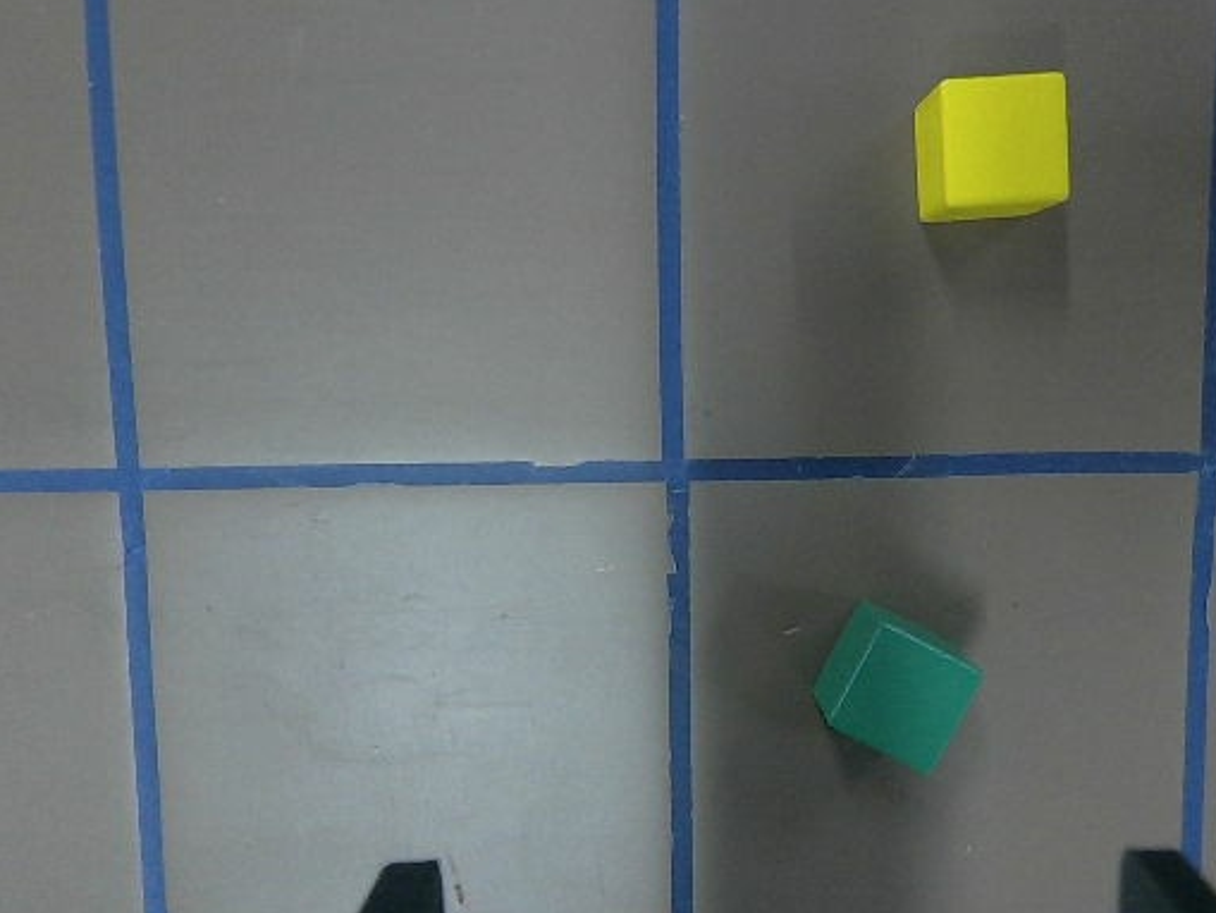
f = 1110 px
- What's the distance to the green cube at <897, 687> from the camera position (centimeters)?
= 45.6
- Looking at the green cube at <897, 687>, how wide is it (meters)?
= 0.060
